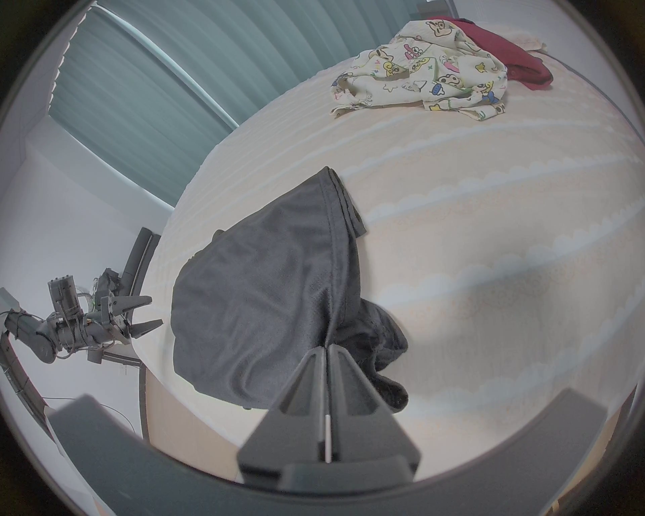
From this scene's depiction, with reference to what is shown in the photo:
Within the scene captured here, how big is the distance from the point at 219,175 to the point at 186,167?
156.2cm

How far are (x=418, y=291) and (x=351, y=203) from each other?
0.10 m

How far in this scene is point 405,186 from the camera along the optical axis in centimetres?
15.1

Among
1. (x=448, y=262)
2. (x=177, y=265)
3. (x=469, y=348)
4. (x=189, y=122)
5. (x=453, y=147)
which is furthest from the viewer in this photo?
(x=189, y=122)

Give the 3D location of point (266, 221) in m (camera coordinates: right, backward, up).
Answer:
(-0.065, -0.196, 0.043)

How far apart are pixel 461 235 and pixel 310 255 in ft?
0.41

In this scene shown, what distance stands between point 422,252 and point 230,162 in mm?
664

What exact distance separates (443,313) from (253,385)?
0.522 ft

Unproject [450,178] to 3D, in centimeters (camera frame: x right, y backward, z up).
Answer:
(11.9, -12.9, 7.4)

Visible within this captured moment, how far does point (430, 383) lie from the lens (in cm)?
8.4

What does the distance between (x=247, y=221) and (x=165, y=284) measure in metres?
0.43

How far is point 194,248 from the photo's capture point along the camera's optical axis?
36.6 cm

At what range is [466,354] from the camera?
8.0 centimetres

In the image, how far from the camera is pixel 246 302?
0.17 m

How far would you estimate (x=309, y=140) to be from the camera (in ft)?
0.94

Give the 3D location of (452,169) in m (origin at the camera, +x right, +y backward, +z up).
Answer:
(0.126, -0.131, 0.086)

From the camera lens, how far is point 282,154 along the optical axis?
12.46 inches

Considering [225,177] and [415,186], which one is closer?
[415,186]

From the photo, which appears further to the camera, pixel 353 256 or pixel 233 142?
pixel 233 142

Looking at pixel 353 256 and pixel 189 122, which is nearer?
pixel 353 256

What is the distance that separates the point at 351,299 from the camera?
12.0cm

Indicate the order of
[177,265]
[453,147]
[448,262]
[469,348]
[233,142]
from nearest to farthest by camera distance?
[469,348], [448,262], [453,147], [177,265], [233,142]

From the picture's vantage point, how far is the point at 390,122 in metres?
0.20
